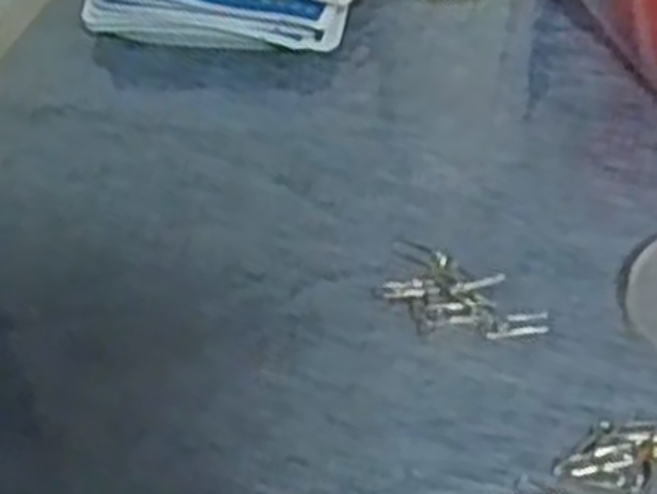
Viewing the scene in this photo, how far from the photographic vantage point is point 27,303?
1.562ft

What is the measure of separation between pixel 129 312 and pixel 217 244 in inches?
1.87

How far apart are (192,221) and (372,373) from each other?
0.114 meters

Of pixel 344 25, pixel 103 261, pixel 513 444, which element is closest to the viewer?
pixel 513 444

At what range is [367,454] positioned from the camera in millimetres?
414

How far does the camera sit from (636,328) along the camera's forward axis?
44.2cm

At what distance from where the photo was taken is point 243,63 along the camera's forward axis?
0.558m

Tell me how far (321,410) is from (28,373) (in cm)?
11.6

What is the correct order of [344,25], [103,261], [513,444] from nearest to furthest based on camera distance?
1. [513,444]
2. [103,261]
3. [344,25]

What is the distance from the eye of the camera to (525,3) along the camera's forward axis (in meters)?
0.587

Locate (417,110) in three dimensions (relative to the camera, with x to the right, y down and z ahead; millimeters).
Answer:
(40, -61, 536)

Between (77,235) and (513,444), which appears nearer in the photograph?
(513,444)

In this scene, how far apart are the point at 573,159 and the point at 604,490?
16.4 cm

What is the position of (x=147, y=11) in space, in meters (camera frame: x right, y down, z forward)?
(-0.086, -0.112, 0.568)

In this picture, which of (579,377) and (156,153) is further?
(156,153)

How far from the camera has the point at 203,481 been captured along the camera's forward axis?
1.353ft

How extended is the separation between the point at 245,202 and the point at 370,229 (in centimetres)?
5.8

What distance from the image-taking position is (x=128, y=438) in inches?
16.85

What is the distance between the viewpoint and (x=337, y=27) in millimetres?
560

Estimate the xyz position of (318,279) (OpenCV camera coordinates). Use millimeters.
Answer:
(-4, 13, 470)

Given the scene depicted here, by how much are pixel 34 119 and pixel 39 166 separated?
3.2cm

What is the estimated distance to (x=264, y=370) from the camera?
1.450ft

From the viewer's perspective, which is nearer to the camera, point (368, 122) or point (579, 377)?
point (579, 377)
